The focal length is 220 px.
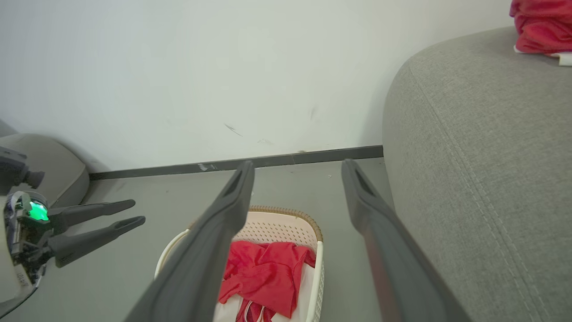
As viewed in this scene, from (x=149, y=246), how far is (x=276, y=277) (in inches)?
17.05

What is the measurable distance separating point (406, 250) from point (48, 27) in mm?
832

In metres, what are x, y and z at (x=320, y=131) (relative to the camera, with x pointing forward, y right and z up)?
(0.606, 0.102, 0.070)

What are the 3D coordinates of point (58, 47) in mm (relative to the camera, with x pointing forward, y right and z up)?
(553, -581, 284)

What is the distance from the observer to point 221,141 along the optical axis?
70.3cm

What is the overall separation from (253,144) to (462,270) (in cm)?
58.4

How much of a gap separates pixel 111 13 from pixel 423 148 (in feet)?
2.120

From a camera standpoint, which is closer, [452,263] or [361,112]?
[452,263]

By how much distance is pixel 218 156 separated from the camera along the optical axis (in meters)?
0.761

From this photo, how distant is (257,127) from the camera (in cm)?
63.4

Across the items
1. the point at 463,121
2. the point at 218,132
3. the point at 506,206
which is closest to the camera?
the point at 506,206

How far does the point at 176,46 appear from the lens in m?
0.501

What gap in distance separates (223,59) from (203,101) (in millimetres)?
143

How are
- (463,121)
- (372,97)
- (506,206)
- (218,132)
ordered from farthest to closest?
(218,132), (372,97), (463,121), (506,206)

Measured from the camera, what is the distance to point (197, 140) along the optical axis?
72.0 cm

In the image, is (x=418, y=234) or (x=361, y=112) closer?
(x=418, y=234)

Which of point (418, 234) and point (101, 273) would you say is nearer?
point (418, 234)

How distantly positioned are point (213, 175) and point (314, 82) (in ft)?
1.621

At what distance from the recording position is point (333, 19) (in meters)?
0.407

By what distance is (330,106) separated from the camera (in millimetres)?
542

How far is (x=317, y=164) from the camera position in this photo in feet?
2.248

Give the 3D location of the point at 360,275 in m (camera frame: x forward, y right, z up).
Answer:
(0.439, 0.155, -0.234)

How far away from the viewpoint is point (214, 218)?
0.077 m
